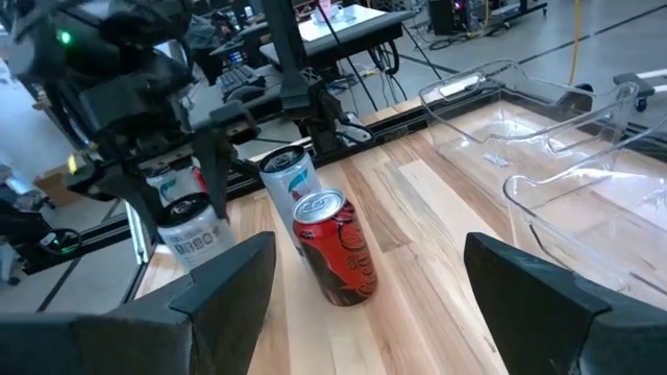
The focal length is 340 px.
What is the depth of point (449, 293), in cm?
34.9
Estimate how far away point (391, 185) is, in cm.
54.9
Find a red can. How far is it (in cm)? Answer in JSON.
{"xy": [336, 248], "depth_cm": 32.3}
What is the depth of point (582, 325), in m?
0.061
